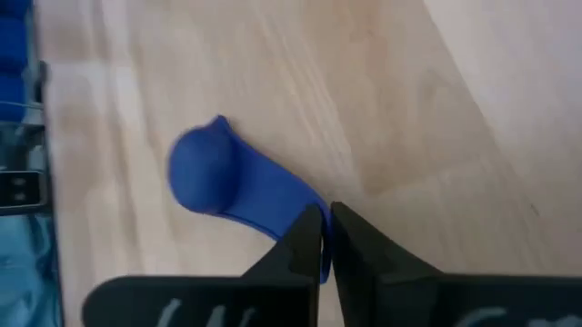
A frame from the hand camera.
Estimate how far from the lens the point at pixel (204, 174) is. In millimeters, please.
Roughly 136 mm
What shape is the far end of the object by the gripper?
It is rounded, with a small point sticking out on one side.
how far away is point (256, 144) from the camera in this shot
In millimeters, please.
Roughly 149 mm
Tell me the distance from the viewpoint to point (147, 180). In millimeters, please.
Roughly 209 mm
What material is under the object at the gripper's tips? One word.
Wood
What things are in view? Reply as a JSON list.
["blue spoon-like object", "wooden surface", "black gripper fingers", "blue and teal items at the left edge"]
